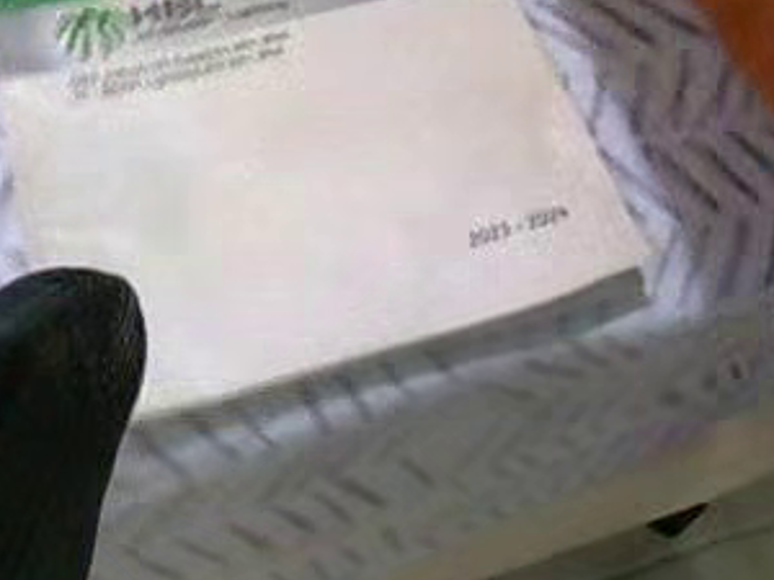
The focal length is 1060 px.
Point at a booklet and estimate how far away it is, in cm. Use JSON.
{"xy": [287, 109], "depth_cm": 38.8}
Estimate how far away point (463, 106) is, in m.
0.393
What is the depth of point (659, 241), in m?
0.377
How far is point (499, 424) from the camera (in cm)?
39.6
